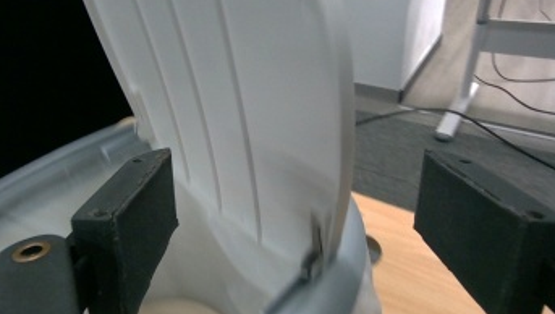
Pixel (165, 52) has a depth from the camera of 0.16 meters.
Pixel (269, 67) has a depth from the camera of 0.11 meters.
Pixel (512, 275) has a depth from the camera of 0.07 meters.
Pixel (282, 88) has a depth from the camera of 0.11 meters.
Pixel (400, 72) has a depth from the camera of 1.71 meters.
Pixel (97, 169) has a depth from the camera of 0.22 meters.
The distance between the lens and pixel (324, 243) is 0.13 meters.
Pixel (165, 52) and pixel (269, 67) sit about 0.07 meters from each other.
